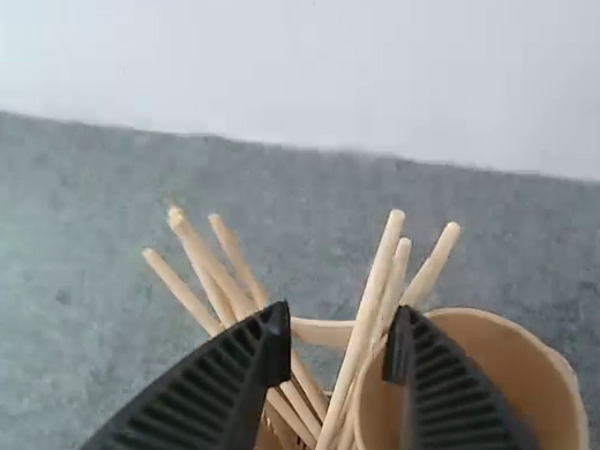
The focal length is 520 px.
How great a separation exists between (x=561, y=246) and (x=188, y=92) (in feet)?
1.161

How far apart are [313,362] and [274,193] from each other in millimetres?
165

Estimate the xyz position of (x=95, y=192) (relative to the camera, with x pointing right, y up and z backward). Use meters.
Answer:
(-0.198, 0.032, -0.519)

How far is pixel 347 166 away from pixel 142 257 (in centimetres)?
19.8

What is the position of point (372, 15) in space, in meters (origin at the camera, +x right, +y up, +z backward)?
(0.051, 0.147, -0.364)

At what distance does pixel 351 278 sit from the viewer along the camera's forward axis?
408mm

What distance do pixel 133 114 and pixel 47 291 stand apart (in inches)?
7.93

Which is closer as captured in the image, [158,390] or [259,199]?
[158,390]

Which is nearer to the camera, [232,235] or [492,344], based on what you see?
[492,344]

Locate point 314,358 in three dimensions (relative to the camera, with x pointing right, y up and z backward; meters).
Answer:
(0.011, -0.097, -0.377)

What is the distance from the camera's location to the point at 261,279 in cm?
42.4

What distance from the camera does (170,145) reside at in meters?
0.537

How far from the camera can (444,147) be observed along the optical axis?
1.474ft

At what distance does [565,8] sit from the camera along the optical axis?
312mm

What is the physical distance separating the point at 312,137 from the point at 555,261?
0.241 metres

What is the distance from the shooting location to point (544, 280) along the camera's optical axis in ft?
1.222

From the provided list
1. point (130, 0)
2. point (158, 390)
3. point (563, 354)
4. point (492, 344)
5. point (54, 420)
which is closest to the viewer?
point (158, 390)

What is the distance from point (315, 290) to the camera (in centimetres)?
40.8

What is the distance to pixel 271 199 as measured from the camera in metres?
0.470

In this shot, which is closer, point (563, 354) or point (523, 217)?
point (563, 354)

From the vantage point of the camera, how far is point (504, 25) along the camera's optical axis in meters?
0.336

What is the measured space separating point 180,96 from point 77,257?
0.177 m

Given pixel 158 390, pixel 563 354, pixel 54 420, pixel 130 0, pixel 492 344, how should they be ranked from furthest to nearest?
pixel 130 0 → pixel 54 420 → pixel 563 354 → pixel 492 344 → pixel 158 390
